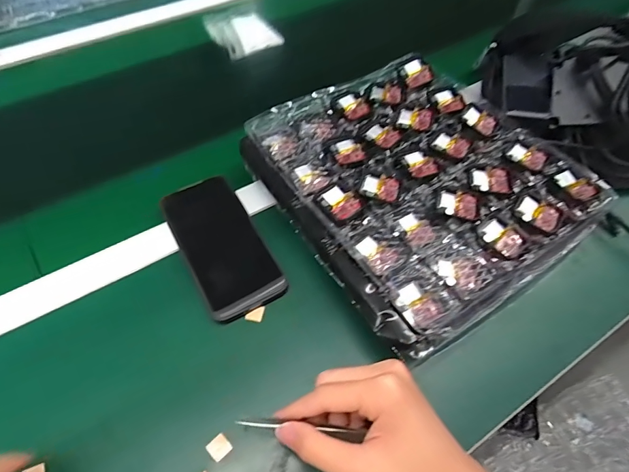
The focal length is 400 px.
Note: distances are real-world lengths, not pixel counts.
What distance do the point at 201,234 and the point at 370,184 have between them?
7.01 inches

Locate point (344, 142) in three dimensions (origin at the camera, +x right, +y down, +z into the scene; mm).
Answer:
(33, -102, 442)

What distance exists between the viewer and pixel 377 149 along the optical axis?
43.6cm

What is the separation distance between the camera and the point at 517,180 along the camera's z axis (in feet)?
1.356

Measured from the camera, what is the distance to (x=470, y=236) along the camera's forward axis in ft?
1.223

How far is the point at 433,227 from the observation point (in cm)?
39.3

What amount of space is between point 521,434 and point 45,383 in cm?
99.8

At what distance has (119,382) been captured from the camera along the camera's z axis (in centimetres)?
38.7

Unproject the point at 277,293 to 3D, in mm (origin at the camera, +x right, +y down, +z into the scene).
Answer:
(-36, 55, 385)

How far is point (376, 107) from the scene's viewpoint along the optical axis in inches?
18.81

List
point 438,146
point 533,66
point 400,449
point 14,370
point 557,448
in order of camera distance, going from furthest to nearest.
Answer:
point 557,448 > point 533,66 > point 438,146 > point 14,370 > point 400,449

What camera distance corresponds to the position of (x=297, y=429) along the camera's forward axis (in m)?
0.280

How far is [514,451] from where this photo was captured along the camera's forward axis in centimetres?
93.8

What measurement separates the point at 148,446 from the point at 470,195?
0.393 metres

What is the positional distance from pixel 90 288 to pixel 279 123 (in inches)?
10.28

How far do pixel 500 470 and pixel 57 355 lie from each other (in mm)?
963

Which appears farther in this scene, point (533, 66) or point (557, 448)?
point (557, 448)

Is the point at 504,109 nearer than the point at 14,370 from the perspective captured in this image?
No

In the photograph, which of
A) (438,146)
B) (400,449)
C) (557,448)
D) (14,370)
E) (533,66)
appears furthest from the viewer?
(557,448)

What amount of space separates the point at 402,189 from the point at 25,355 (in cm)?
38.9

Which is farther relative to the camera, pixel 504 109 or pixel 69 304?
pixel 504 109

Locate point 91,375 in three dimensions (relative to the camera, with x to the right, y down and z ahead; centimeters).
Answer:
(-21.4, 13.4, 38.3)

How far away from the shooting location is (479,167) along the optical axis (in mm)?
426
